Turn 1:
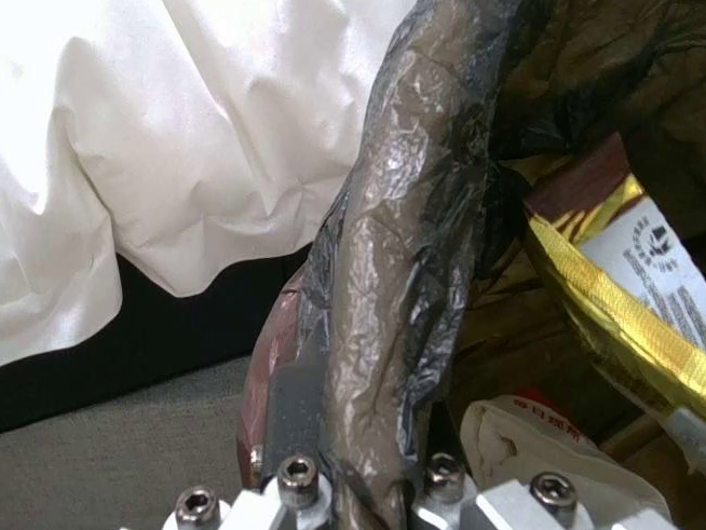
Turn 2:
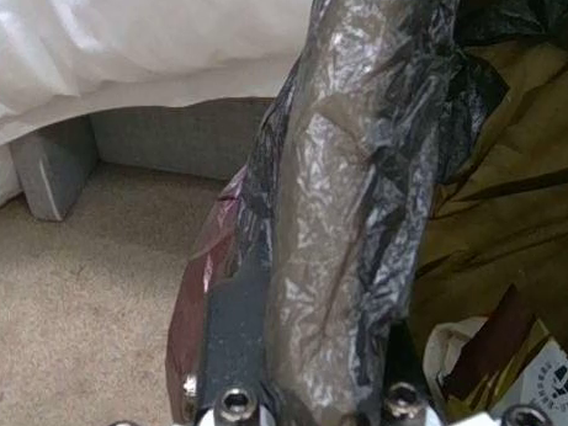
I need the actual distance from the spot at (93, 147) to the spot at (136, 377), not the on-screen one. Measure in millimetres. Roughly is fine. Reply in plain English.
I get 312 millimeters.
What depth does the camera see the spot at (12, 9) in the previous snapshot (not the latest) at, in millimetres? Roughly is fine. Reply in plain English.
Roughly 230 millimeters from the viewpoint.
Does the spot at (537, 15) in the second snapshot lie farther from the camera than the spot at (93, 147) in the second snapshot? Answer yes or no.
no
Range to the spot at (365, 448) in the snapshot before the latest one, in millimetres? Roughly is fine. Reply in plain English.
I'd say 102 millimeters.
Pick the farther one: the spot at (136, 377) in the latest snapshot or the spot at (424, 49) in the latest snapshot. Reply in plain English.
the spot at (136, 377) in the latest snapshot
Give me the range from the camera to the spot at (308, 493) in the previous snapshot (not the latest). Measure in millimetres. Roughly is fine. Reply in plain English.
It's about 97 millimeters away.
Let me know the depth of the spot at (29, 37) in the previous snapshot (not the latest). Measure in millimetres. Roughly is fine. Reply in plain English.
About 232 millimeters.
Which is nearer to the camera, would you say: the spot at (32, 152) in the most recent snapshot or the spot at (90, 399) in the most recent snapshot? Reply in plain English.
Should be the spot at (90, 399) in the most recent snapshot.
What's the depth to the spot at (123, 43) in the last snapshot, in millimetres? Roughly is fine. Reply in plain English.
Maybe 563 millimeters.
